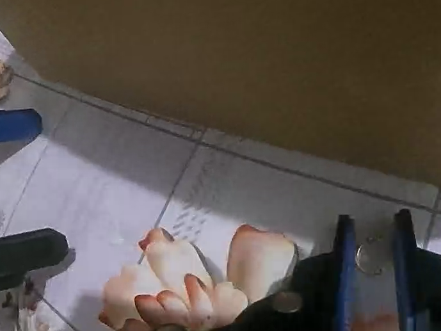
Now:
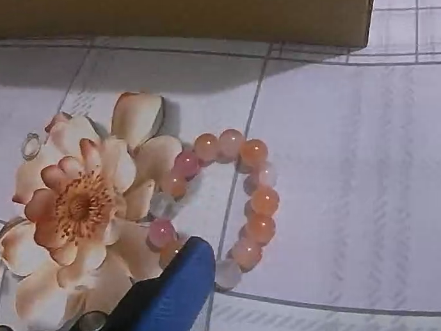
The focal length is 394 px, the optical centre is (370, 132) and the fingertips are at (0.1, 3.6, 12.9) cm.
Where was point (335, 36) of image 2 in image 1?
out of view
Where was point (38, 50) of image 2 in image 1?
[132, 127]
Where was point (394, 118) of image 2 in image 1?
out of view
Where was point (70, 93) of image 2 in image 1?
[173, 202]
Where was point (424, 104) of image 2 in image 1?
out of view
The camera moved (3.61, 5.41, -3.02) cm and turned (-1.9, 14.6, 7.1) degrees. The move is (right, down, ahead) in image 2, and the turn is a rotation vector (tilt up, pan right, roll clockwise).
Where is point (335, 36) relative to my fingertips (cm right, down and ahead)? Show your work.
Match in image 1: out of view, so can't triangulate
Depth by eye ~ 16.4 cm
Right of the camera = (x - centre x) * depth / focal length = (335 - 370) * 16.4 / 394 = -1.5 cm
Down from the camera = (y - centre y) * depth / focal length = (36 - 132) * 16.4 / 394 = -4.0 cm
From the fingertips = (right, down, depth) - fingertips = (-1.5, -4.0, 16.4) - (0.1, 3.6, 12.9) = (-1.6, -7.6, 3.5) cm
Is that point where the fingertips would close? no
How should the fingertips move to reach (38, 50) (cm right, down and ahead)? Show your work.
Match in image 1: (132, 127)
Lens distortion: too large to triangulate
Depth by eye ~ 15.8 cm
Right of the camera ~ -18.6 cm
Down from the camera ~ -4.5 cm
From the fingertips = (right, down, depth) - fingertips = (-18.6, -4.5, 15.8) - (0.1, 3.6, 12.9) = (-18.7, -8.1, 2.9) cm
Is that point where the fingertips would close? no
